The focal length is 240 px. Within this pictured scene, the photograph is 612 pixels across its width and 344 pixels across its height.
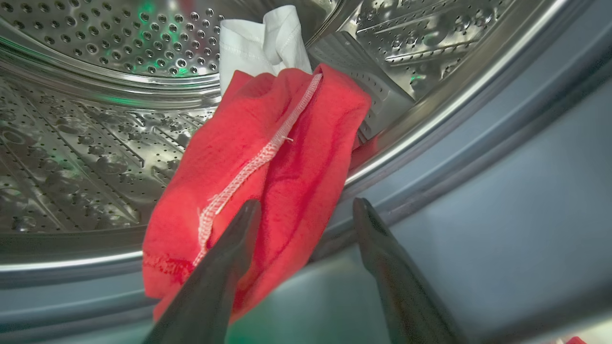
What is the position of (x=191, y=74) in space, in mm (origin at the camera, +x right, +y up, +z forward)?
(-146, 115, 293)

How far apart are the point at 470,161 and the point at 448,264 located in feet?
0.15

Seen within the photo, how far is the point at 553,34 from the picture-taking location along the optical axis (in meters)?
0.08

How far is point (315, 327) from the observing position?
11.5cm

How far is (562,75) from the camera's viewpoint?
8.0 cm

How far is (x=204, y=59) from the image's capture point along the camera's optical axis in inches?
11.44

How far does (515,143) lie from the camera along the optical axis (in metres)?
0.09

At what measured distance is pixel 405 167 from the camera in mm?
128

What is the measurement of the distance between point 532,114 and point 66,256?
0.777 ft

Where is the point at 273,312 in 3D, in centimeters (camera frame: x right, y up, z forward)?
(-1.7, -7.9, 12.3)

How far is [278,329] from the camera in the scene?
11.9 cm

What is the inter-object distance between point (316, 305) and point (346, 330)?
0.060ft

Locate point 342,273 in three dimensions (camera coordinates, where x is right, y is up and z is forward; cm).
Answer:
(1.8, -5.5, 11.9)

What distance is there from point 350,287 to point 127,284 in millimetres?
122

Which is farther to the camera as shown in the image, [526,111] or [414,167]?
[414,167]

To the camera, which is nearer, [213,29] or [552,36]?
[552,36]

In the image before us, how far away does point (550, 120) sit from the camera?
85 mm

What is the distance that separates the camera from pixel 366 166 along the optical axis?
0.14 metres

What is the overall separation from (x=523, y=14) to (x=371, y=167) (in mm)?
96

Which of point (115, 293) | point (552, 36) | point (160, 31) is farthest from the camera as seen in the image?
point (160, 31)

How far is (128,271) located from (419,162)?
0.575ft

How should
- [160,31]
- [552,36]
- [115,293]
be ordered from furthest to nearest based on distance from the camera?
[160,31] → [115,293] → [552,36]

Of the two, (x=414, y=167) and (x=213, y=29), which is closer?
(x=414, y=167)
